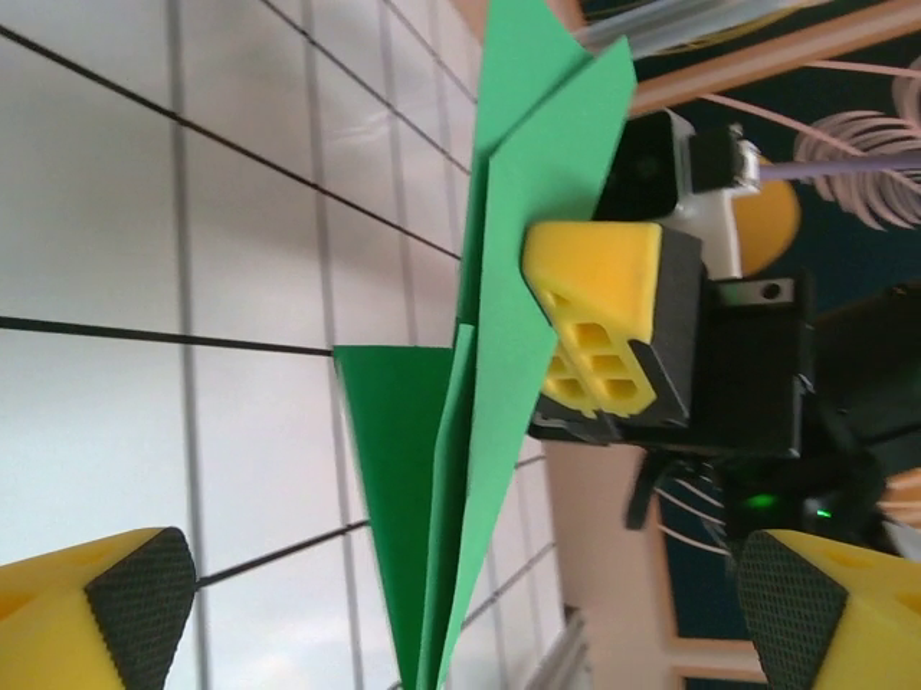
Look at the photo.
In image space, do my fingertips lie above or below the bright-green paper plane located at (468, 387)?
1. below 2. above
1
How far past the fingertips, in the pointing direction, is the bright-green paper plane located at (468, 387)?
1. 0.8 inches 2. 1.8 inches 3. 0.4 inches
2
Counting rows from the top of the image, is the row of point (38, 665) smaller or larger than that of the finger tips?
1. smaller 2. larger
2
